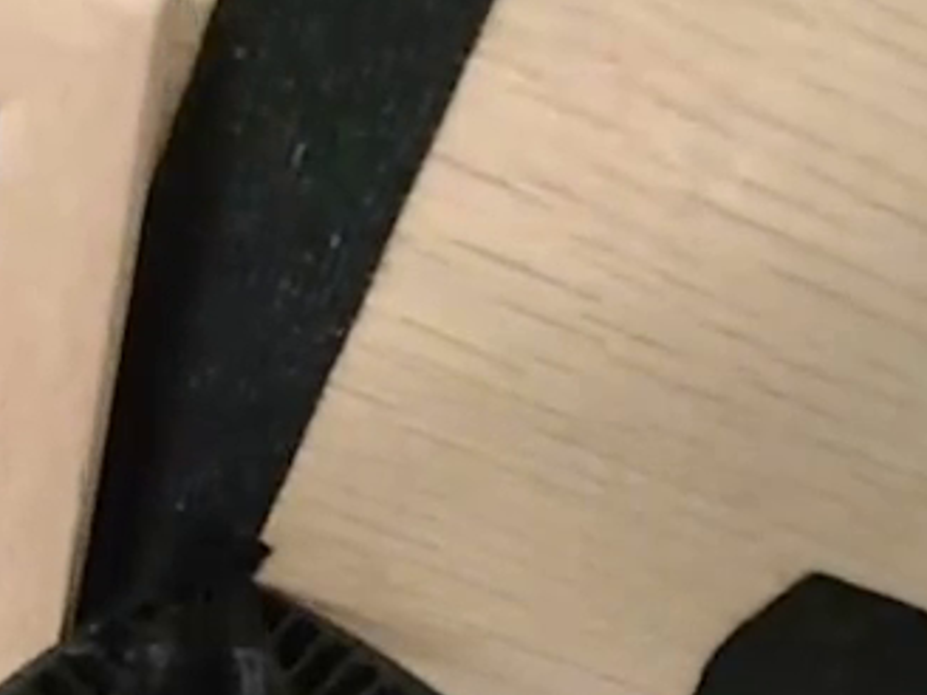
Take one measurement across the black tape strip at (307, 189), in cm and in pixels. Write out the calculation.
Physical size ≈ 1.8 cm
Edge pixels: (172, 131), (392, 227)
Apparent size = √((392 - 172)² + (227 - 131)²) = 240 px
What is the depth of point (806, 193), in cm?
9.6
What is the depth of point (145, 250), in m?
0.102
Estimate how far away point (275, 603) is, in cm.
11.6
